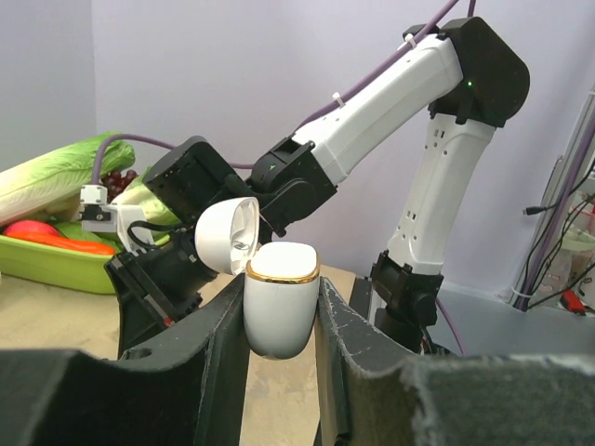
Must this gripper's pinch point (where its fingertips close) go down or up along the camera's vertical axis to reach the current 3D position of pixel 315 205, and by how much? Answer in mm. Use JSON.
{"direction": "up", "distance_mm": 44}

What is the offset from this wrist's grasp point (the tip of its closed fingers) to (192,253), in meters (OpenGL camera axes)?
(-0.096, -0.001, -0.192)

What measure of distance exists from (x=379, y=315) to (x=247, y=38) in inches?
23.69

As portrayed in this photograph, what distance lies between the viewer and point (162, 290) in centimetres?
33.8

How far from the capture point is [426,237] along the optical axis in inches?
17.57

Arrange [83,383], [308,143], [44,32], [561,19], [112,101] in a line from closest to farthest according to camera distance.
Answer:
[83,383] → [308,143] → [561,19] → [44,32] → [112,101]

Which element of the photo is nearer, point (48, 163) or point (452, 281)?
point (48, 163)

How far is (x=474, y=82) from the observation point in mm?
357

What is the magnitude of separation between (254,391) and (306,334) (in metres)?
0.371

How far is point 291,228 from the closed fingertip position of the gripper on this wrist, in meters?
0.690

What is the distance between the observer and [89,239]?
60.3 centimetres

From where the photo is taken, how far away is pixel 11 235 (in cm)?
53.1

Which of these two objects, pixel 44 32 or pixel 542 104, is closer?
pixel 542 104

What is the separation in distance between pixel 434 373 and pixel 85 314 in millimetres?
586

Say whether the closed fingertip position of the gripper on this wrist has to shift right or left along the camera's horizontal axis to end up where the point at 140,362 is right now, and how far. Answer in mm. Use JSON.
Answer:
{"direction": "left", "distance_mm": 20}

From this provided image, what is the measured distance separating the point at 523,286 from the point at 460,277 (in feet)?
0.391

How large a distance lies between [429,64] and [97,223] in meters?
0.360

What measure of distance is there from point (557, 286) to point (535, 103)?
0.375 meters

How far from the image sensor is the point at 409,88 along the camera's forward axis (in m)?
0.354

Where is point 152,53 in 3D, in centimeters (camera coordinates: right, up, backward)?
(-33.8, 38.6, -80.2)

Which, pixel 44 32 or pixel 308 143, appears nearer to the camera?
pixel 308 143

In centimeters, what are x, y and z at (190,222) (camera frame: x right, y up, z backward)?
(-10.3, 0.3, -33.0)

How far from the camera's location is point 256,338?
10.6 centimetres

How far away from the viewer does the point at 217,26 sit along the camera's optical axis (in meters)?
0.749

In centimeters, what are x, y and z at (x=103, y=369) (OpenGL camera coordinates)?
(-2.1, -1.5, -3.8)

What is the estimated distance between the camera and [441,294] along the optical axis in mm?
738

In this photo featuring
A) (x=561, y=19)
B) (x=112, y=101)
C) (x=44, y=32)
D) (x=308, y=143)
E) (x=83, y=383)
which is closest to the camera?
(x=83, y=383)
